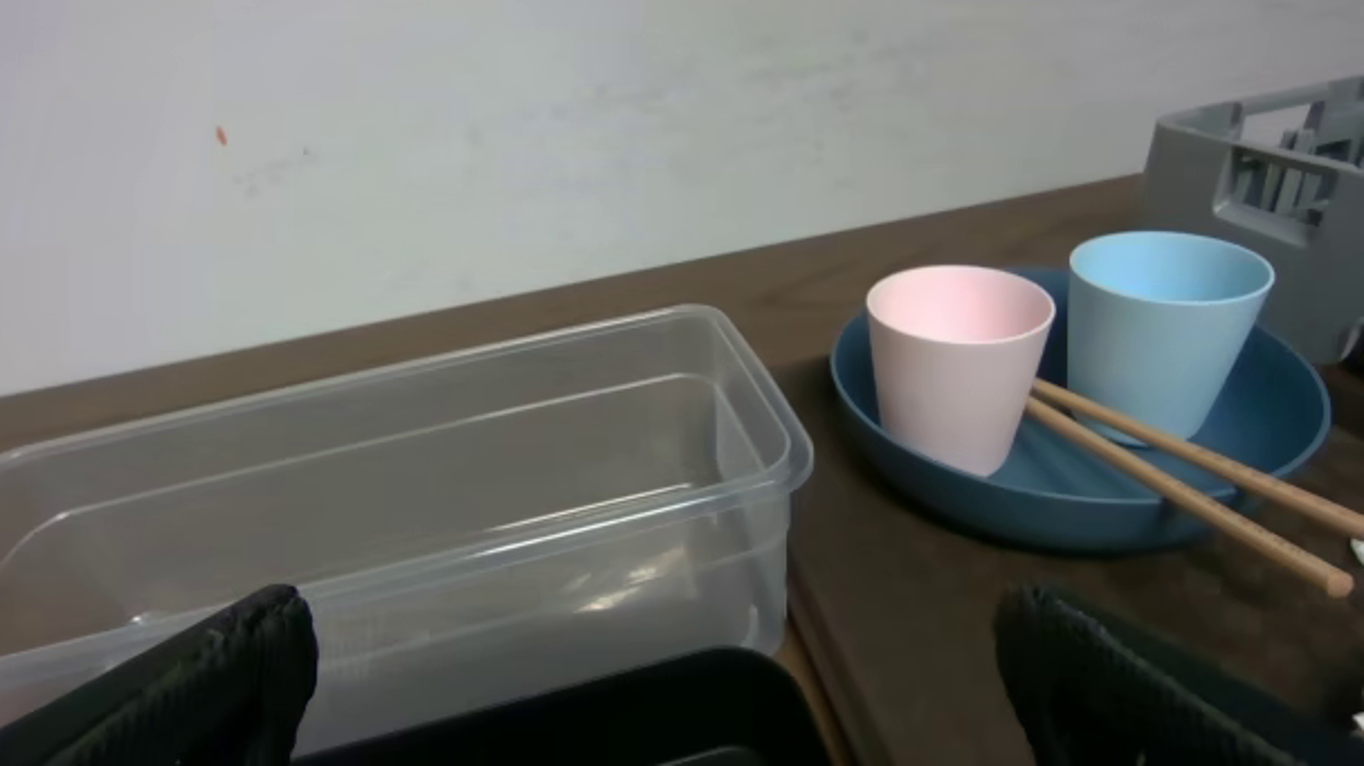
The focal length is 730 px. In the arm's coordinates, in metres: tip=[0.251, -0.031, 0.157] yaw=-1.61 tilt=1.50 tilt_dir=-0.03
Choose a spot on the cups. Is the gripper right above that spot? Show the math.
Cups: at (960, 362)
Where the gripper would land: below the picture
Error right in the picture ≈ 0.118 m
Error up in the picture ≈ 0.189 m
Picture right, in the arm's axes = (cos(yaw), sin(yaw)) = (cos(-1.61), sin(-1.61)) = (-0.039, -0.999)
Picture up, in the arm's axes = (-sin(yaw), cos(yaw)) = (0.999, -0.039)
Move = error right × picture right + error up × picture up = 0.118 × (-0.039, -0.999) + 0.189 × (0.999, -0.039) = (0.184, -0.125) m
New position = tip + move = (0.251, -0.031) + (0.184, -0.125) = (0.435, -0.156) m
Length of the move = √(0.184² + (-0.125)²) = 0.222 m
Lined up (within 0.02 m)? 0.222 ≥ 0.02, so no
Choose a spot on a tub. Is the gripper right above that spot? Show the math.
Tub: at (376, 517)
Where the gripper would land: below the picture
Error right in the picture ≈ -0.148 m
Error up in the picture ≈ 0.200 m
Picture right, in the arm's axes = (cos(yaw), sin(yaw)) = (cos(-1.61), sin(-1.61)) = (-0.039, -0.999)
Picture up, in the arm's axes = (-sin(yaw), cos(yaw)) = (0.999, -0.039)
Move = error right × picture right + error up × picture up = -0.148 × (-0.039, -0.999) + 0.200 × (0.999, -0.039) = (0.206, 0.140) m
New position = tip + move = (0.251, -0.031) + (0.206, 0.140) = (0.457, 0.109) m
Length of the move = √(0.206² + 0.140²) = 0.249 m
Lined up (within 0.02 m)? 0.249 ≥ 0.02, so no
